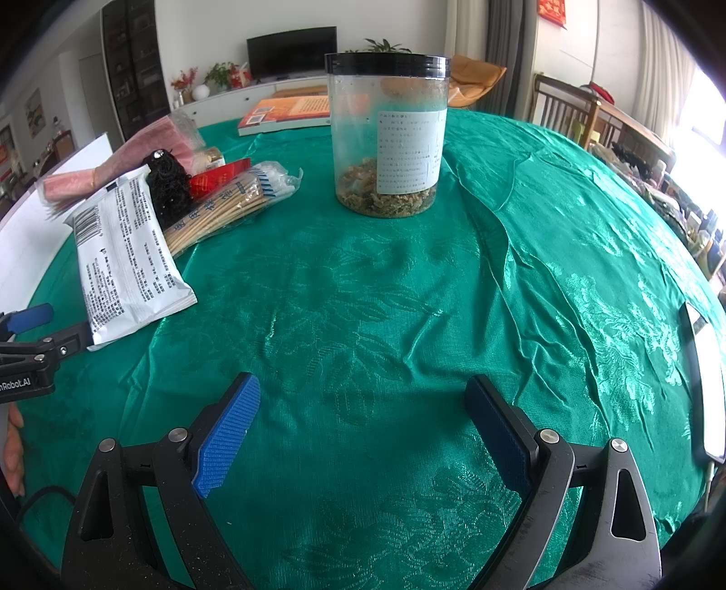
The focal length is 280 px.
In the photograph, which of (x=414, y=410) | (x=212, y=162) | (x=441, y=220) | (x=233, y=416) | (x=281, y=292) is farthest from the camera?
(x=212, y=162)

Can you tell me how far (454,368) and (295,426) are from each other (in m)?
0.075

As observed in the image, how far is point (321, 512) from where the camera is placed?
84 millimetres

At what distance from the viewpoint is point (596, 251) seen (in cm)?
18.2

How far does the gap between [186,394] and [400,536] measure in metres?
0.115

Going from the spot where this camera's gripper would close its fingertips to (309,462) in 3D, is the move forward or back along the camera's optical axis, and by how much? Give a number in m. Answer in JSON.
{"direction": "back", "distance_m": 0.032}

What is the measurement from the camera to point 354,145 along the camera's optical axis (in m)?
0.163

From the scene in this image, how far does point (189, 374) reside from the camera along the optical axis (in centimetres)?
12.0

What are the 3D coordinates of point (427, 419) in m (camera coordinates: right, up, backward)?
(0.028, -0.050, -0.108)

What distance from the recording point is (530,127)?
45.5 centimetres

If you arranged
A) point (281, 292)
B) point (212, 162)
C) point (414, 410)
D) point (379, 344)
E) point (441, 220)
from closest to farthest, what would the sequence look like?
point (414, 410) → point (379, 344) → point (281, 292) → point (441, 220) → point (212, 162)

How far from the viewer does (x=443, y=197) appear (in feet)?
0.717

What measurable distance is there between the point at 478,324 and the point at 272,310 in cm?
10.9

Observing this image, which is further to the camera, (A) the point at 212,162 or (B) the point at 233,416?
(A) the point at 212,162

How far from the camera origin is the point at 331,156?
0.278 meters

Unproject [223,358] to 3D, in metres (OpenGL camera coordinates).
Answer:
(-0.068, -0.029, -0.127)

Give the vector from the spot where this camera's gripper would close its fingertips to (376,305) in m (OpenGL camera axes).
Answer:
(0.008, 0.034, -0.018)

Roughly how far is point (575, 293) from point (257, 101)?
2926mm

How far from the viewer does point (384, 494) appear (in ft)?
0.290

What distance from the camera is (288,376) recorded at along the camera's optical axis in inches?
4.80

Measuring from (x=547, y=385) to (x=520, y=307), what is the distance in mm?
49

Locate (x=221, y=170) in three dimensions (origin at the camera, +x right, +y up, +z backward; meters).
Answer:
(-0.129, 0.122, -0.221)

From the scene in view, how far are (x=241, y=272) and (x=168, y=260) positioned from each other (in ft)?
0.165

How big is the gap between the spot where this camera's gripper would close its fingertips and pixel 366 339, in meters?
0.019

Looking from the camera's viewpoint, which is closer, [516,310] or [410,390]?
[410,390]

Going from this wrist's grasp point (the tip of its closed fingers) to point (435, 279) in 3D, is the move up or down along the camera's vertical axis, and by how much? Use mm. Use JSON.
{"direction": "up", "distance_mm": 48}
